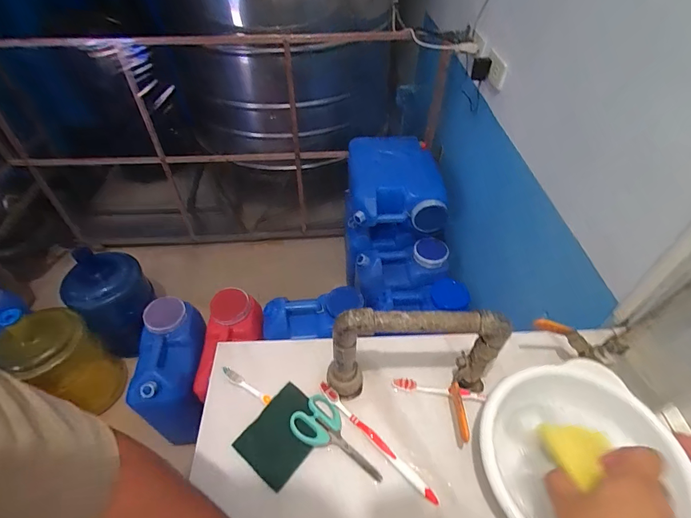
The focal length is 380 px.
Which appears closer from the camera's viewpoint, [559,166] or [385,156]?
[559,166]

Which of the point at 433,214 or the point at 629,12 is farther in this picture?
the point at 433,214

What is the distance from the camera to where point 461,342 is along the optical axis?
21.88 inches

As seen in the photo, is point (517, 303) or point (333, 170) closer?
point (517, 303)

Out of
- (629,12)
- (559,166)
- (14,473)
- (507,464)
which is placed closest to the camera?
(14,473)

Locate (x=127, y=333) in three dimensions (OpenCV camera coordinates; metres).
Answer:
(-0.706, 0.242, 1.226)

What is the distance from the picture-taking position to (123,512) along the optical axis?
23.9 cm

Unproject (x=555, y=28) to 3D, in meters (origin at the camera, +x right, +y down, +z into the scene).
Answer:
(0.546, -0.600, 0.984)

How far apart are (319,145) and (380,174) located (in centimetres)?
38.1

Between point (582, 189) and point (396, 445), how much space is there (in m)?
1.035

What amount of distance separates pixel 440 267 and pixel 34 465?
119.0 centimetres

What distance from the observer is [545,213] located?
1182 mm

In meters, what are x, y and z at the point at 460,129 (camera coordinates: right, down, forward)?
(0.418, -0.475, 1.381)

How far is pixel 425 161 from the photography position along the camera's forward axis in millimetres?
1433

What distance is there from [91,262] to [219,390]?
3.649 feet

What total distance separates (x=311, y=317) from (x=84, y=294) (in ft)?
2.515

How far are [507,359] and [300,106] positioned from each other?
123.6cm

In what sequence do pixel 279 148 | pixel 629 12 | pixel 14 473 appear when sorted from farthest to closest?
1. pixel 279 148
2. pixel 629 12
3. pixel 14 473

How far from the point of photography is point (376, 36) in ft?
4.224

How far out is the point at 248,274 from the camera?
77.23 inches

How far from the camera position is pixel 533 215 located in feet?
3.921

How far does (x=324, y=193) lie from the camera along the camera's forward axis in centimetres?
172.0

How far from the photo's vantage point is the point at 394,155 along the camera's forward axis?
1409 millimetres
